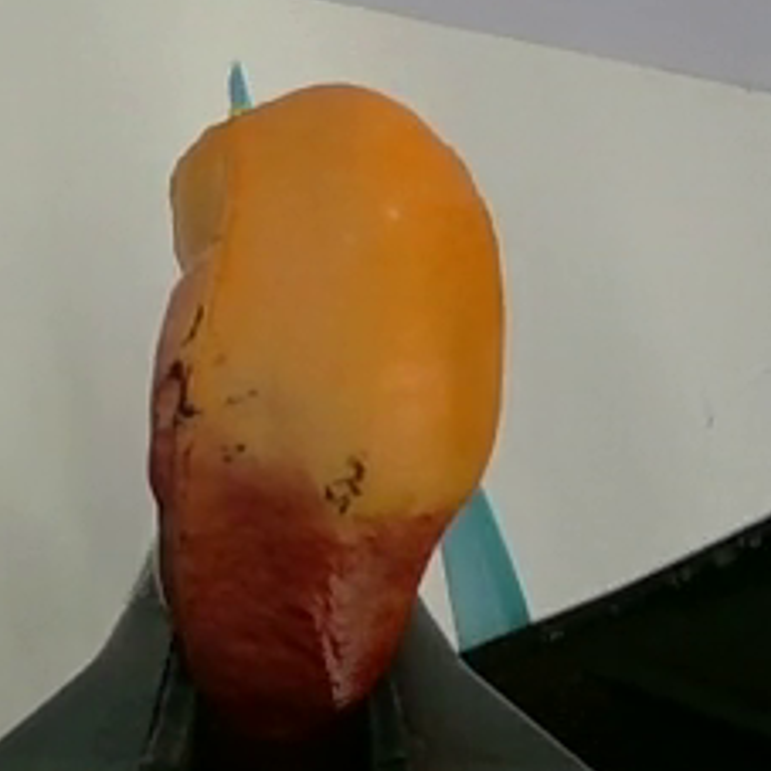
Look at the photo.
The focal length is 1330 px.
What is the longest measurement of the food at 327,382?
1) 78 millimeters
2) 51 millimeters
2)
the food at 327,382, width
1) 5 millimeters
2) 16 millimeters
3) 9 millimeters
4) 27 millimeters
4)
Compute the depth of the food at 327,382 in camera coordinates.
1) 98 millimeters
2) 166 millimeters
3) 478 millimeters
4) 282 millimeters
1)
